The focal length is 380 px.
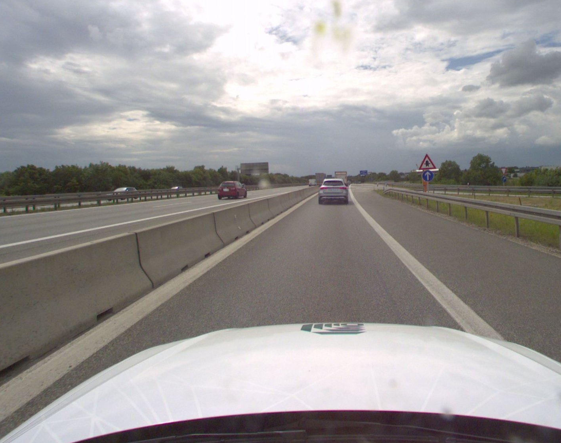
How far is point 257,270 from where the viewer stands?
683 centimetres

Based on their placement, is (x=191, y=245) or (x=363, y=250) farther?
(x=363, y=250)

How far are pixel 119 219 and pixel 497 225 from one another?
577 inches

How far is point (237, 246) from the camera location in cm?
928

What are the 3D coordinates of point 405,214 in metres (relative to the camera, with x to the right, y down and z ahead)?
(5.34, -0.29, 15.87)

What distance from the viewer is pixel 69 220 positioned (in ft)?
57.5

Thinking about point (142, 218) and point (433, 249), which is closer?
point (433, 249)

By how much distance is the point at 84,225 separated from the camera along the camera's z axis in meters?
15.2

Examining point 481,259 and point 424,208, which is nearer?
point 481,259

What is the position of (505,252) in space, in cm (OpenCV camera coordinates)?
(452, 63, 729)

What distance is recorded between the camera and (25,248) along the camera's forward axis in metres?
10.3

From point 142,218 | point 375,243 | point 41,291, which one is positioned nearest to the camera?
point 41,291

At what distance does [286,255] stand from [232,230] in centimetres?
294

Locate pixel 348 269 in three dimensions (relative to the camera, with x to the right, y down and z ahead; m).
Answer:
(1.13, 0.77, 6.30)

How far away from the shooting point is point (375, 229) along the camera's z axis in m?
11.4

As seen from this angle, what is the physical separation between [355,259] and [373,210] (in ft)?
37.7

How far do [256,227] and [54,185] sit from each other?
86411 mm

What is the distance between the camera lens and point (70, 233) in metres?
12.8

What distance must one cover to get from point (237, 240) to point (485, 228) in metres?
7.41

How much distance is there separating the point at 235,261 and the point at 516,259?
5226 millimetres

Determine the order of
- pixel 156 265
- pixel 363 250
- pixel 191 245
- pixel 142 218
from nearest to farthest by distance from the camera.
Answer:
pixel 156 265 < pixel 191 245 < pixel 363 250 < pixel 142 218

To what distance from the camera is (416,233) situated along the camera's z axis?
10.3 meters

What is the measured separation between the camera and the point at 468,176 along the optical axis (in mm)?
50787
